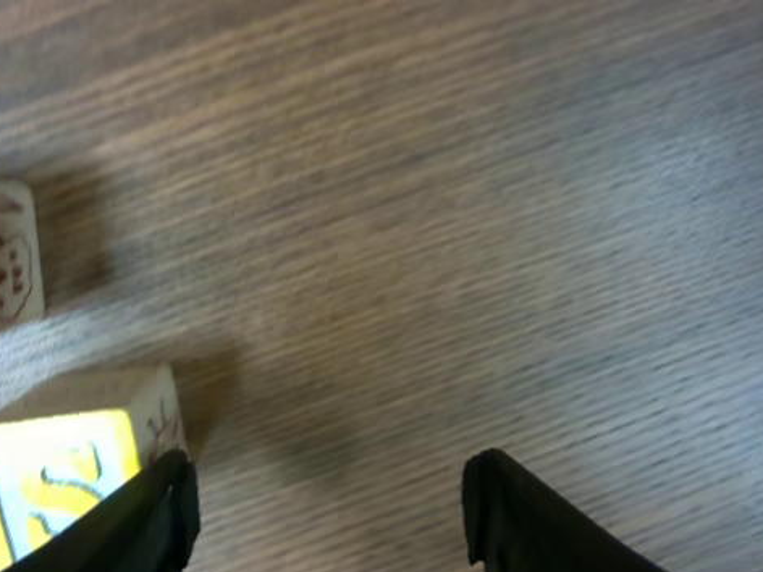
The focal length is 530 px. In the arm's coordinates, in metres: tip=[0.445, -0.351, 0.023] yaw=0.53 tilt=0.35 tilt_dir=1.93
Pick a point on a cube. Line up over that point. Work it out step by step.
Cube: pixel (73, 438)
Going straight down, the gripper lands at: (328, 417)
Error right in the image ≈ -0.045 m
Error up in the image ≈ 0.008 m (measured parallel to the ground, though from here the point appears below the landing spot)
Image right, in the arm's axes = (cos(yaw), sin(yaw)) = (cos(0.53), sin(0.53)) = (0.863, 0.506)
Image up, in the arm's axes = (-sin(yaw), cos(yaw)) = (-0.506, 0.863)
Move = error right * image right + error up * image up = -0.045 * (0.863, 0.506) + 0.008 * (-0.506, 0.863) = (-0.043, -0.016) m
Target = tip + move = (0.445, -0.351) + (-0.043, -0.016) = (0.402, -0.367) m
Distance to move = sqrt((-0.043)^2 + (-0.016)^2) = 0.046 m
Lined up before the move (within 0.02 m)? 0.046 >= 0.02, so no
